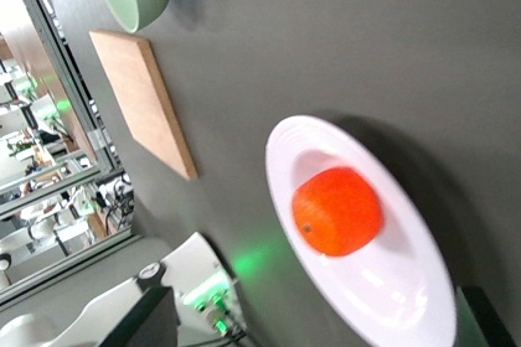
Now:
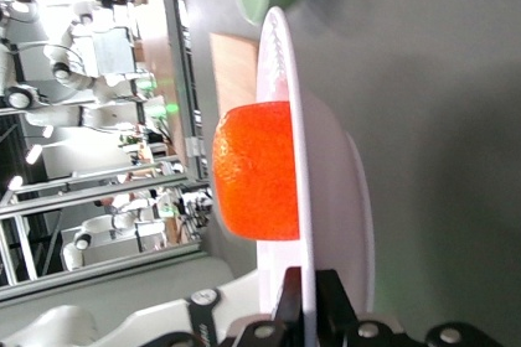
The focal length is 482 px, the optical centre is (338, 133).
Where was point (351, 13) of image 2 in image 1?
[212, 11]
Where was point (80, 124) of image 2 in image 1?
out of view
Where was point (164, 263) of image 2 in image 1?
[99, 257]
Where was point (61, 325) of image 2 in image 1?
[20, 332]
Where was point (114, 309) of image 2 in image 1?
[63, 309]
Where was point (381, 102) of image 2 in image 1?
[251, 79]
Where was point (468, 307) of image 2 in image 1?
hidden
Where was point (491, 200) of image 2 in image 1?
hidden
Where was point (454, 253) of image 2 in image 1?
hidden
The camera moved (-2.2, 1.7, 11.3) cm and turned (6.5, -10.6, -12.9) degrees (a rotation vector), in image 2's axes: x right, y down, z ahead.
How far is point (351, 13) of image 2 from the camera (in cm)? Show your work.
Same point in image 1: (212, 11)
Lens distortion: small
With the camera's turn undone = (212, 11) rotated by (-6.5, 10.6, 12.9) degrees = (328, 56)
Parallax in y = 56 - 13 = 43 px
Pixels from centre = 56 - 133 = -77 px
Depth = (focal length * move down - pixels from centre * move ahead) / parallax = (482 * 1.7 - (-77) * 11.3) / 43 = (819.4 - (-870.1)) / 43 = 1689.5 / 43 = 39.3 cm
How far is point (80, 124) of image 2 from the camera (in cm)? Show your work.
Same point in image 1: out of view, so can't triangulate
Depth by eye: about 238.9 cm
